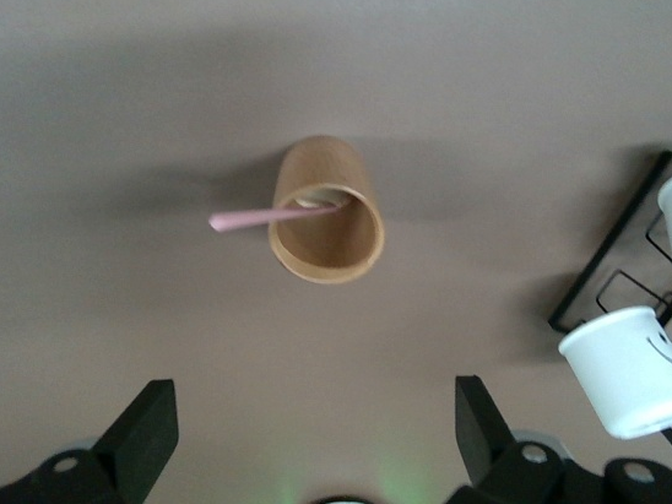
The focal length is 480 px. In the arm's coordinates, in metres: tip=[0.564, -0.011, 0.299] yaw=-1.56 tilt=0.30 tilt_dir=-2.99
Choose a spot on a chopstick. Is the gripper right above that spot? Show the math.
Chopstick: at (259, 217)
Where the gripper would land: (318, 147)
Gap right in the image ≈ -0.035 m
Gap up in the image ≈ 0.002 m
Image right, in the arm's axes = (cos(yaw), sin(yaw)) = (cos(-1.56), sin(-1.56)) = (0.011, -1.000)
Image up, in the arm's axes = (-sin(yaw), cos(yaw)) = (1.000, 0.011)
Move = gap right × image right + gap up × image up = -0.035 × (0.011, -1.000) + 0.002 × (1.000, 0.011) = (0.002, 0.035) m
New position = tip + move = (0.564, -0.011) + (0.002, 0.035) = (0.566, 0.024) m
Distance to move = √(0.002² + 0.035²) = 0.035 m
Lined up (within 0.02 m)? 0.035 ≥ 0.02, so no
